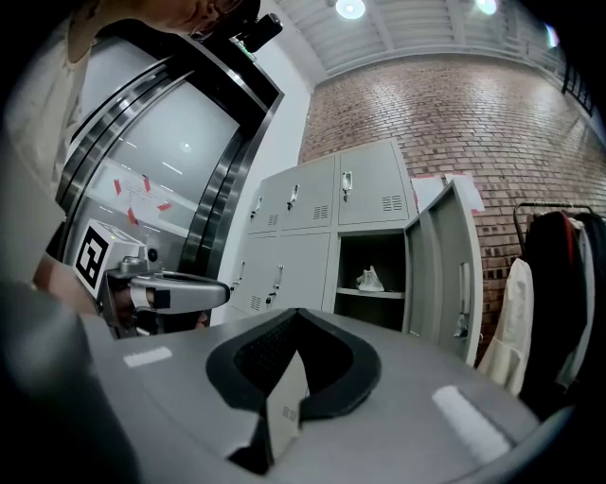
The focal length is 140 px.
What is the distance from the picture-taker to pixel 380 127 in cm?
107.9

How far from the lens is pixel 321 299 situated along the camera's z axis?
496 millimetres

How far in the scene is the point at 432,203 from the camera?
0.269 m

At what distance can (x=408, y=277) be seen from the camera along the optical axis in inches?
14.51

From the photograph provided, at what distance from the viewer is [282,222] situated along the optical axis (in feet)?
2.391

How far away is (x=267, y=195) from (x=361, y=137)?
3.602 ft

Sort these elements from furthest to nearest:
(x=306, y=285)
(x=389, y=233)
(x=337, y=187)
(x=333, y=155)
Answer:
(x=333, y=155)
(x=337, y=187)
(x=306, y=285)
(x=389, y=233)

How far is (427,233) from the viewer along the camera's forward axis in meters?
0.285

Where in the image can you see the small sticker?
(287, 408)

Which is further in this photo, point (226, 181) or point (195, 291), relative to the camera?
point (226, 181)

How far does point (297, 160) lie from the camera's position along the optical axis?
1.506 metres

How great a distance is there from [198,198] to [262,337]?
1.087m

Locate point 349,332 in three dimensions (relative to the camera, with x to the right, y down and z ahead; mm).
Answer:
(24, 48, 64)

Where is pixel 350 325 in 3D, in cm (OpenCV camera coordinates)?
(2.8, 5.0, 7.3)

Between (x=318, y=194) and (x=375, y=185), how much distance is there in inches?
10.23

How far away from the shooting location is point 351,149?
2.116ft

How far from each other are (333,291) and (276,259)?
0.313 metres

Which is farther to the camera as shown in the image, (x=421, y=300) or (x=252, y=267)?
(x=252, y=267)
